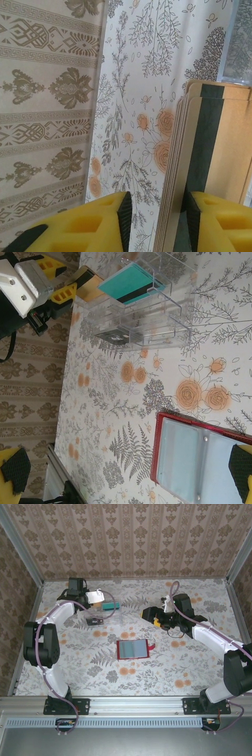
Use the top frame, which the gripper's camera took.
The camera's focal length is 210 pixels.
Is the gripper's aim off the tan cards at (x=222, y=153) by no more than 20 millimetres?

nope

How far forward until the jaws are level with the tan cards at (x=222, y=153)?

about 1.1 centimetres

